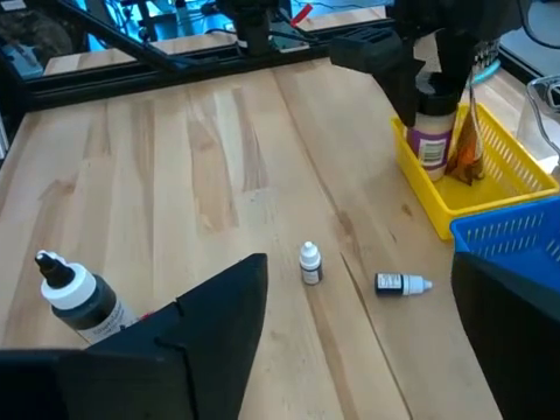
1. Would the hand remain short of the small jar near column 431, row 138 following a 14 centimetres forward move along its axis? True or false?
true
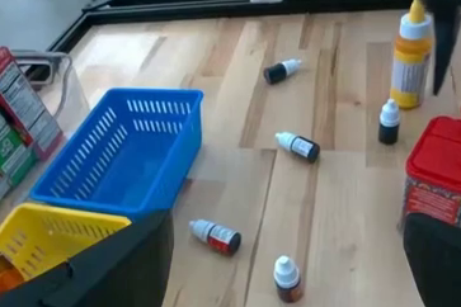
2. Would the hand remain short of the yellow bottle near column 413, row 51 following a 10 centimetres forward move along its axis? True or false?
true
